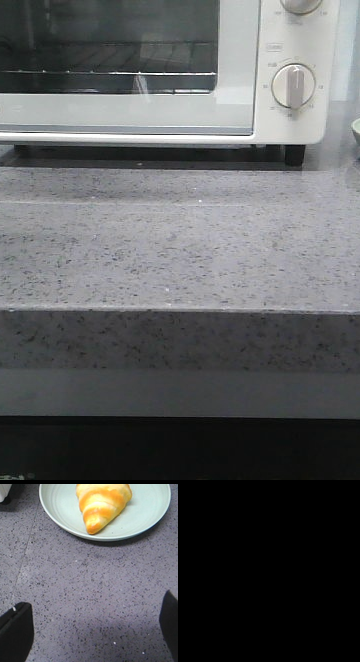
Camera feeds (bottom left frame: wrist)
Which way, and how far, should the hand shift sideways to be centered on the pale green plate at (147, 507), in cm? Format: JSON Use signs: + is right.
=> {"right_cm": 8}
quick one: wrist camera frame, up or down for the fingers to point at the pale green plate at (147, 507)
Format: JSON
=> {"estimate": "up"}
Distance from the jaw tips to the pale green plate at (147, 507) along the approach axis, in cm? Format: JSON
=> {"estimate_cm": 22}
